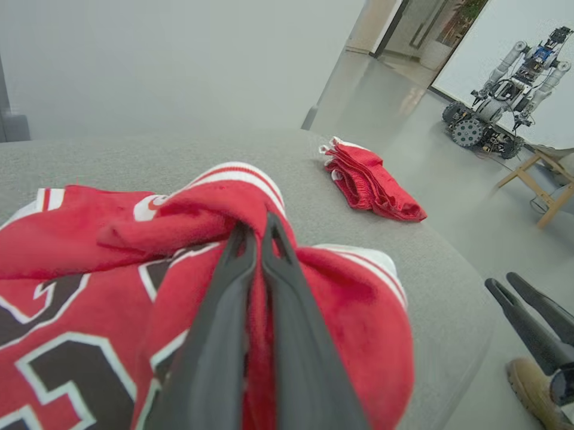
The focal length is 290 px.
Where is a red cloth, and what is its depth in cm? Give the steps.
Location: (369, 187)
Edge pixels: (331, 140), (396, 219)
Size in pixels = √((396 - 331)² + (219 - 140)²) = 102 px
Actual size ≈ 16.4 cm
Depth = focal length · actual size / size in pixels = 290 · 16.4 / 102 = 46.6 cm
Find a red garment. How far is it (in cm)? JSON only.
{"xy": [103, 296], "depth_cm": 11.7}
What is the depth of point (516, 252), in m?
1.35
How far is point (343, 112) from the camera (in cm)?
217.2
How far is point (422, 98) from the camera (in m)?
3.18
